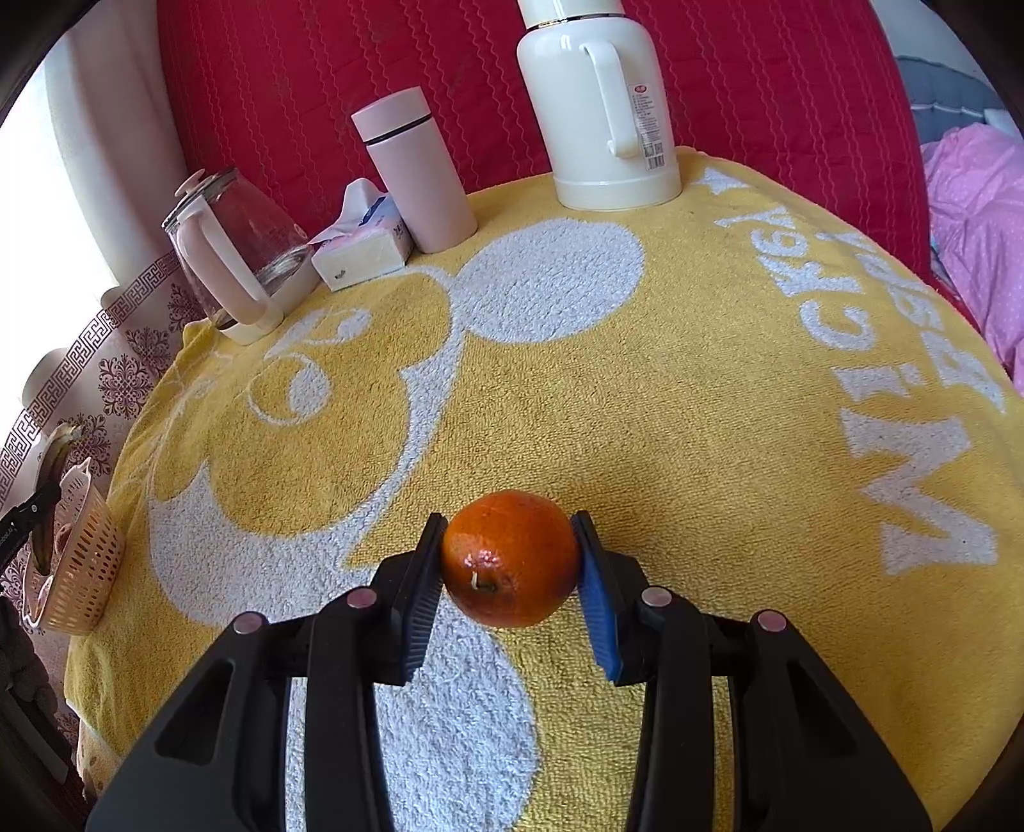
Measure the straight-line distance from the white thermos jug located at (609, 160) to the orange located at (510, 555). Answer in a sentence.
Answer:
The real-world distance between the white thermos jug located at (609, 160) and the orange located at (510, 555) is approximately 31.8 centimetres.
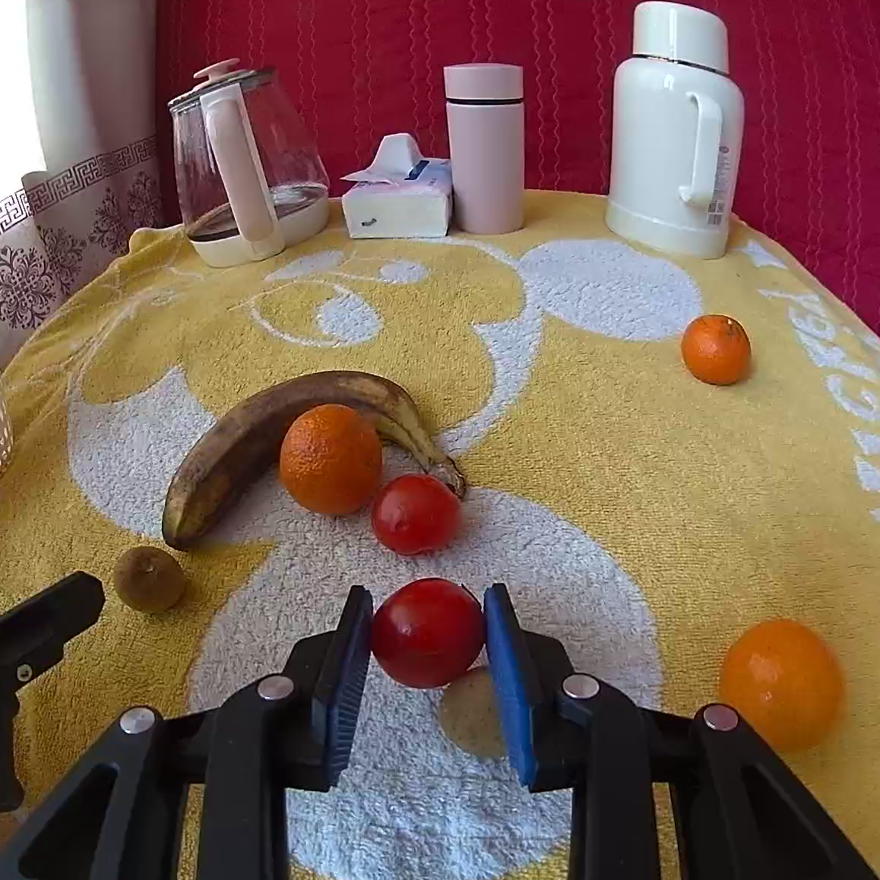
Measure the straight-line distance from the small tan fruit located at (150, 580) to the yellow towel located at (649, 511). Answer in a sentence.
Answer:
The real-world distance between the small tan fruit located at (150, 580) and the yellow towel located at (649, 511) is approximately 18.7 centimetres.
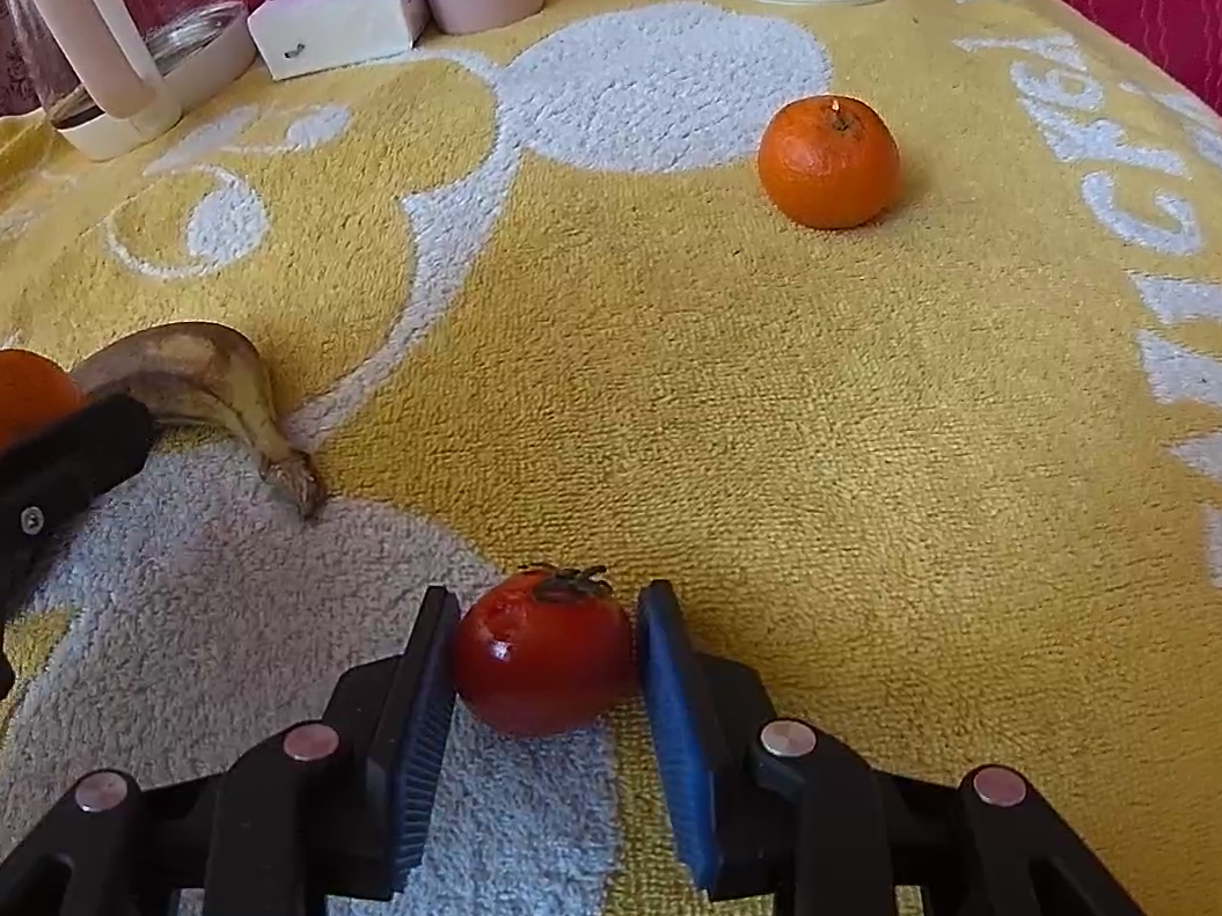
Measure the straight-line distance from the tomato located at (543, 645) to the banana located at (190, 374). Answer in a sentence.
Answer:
The real-world distance between the tomato located at (543, 645) and the banana located at (190, 374) is approximately 12.3 centimetres.
